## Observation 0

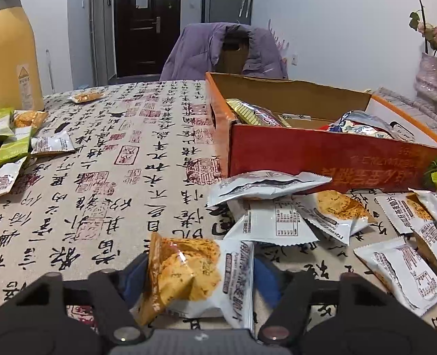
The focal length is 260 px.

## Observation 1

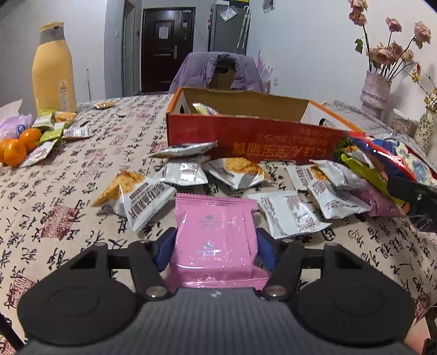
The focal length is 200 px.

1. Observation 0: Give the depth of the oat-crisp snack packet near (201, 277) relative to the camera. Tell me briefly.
That's 0.122 m.
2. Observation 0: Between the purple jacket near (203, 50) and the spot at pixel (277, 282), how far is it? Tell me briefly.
approx 1.187 m
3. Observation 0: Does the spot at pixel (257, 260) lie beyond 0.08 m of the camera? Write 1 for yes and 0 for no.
1
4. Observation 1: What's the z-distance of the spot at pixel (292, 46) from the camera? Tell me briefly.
I'd estimate 1.442 m.
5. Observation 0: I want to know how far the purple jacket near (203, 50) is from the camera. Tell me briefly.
Approximately 1.095 m.
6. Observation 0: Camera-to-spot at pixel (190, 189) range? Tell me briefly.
0.239 m or so.
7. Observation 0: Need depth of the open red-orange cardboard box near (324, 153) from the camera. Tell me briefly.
Depth: 0.216 m.
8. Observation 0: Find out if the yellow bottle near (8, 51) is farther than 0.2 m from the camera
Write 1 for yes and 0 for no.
1
